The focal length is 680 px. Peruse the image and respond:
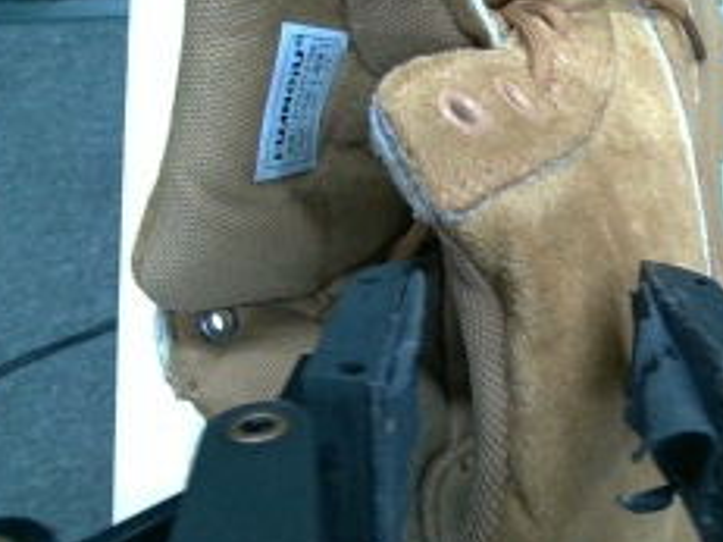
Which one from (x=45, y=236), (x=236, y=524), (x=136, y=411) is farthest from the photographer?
(x=45, y=236)

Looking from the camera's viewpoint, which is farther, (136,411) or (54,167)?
(54,167)

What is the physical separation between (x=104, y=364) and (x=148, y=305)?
27.79 inches

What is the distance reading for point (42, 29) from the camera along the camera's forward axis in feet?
3.93

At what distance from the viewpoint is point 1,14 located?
1214 mm

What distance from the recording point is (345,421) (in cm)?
7.6

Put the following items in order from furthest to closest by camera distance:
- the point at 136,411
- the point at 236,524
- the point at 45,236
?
the point at 45,236 > the point at 136,411 > the point at 236,524

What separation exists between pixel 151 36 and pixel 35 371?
2.342 ft

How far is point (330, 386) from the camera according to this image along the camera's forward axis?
0.250ft

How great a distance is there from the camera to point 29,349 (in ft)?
3.14

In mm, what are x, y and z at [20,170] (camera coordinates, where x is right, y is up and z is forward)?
(-489, 145, 1079)

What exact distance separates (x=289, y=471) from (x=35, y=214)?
108.4 cm

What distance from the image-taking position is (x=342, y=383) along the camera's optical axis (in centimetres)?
7.6

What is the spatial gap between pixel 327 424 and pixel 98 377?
92.8 cm

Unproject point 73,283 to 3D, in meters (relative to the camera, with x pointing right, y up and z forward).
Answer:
(-0.385, -0.018, 0.995)

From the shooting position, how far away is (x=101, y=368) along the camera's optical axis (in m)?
0.94

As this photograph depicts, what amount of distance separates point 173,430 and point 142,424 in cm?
1.2

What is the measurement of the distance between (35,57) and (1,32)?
79 mm

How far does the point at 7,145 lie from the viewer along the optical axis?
1.10 m

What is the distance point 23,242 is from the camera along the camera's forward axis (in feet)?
3.37

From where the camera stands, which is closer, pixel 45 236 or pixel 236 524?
pixel 236 524

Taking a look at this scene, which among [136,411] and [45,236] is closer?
[136,411]

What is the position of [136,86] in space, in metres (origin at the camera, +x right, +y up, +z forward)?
(-0.103, 0.086, 0.338)
